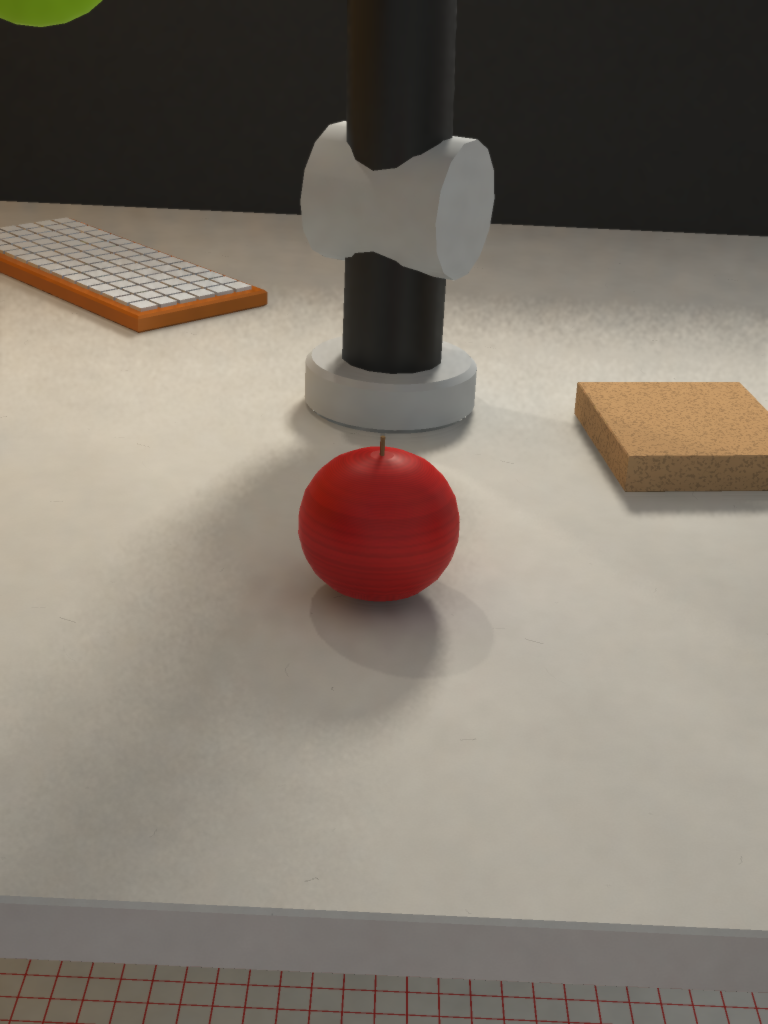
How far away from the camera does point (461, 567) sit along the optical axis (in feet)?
2.75

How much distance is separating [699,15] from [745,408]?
2.044 feet

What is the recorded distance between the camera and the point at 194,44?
1499 mm

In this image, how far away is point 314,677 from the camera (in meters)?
0.72

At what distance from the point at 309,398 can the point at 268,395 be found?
0.04 meters

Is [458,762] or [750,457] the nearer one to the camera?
[458,762]

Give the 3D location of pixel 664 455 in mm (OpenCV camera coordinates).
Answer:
(173, -35, 936)

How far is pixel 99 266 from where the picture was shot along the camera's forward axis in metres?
1.30

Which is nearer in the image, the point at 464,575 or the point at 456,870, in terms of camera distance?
the point at 456,870

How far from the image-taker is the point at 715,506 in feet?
3.05

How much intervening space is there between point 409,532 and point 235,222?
2.775 ft

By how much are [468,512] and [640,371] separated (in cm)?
31.0

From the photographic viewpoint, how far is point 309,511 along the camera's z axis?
0.77 m

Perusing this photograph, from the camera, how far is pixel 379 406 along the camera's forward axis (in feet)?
3.30

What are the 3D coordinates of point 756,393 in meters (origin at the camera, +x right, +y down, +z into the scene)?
(0.276, -0.088, 1.121)

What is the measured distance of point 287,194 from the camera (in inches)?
61.36

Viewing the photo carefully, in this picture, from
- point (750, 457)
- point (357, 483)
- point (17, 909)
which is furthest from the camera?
point (750, 457)

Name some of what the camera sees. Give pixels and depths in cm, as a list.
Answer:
- keyboard (119, 276): 127.2 cm
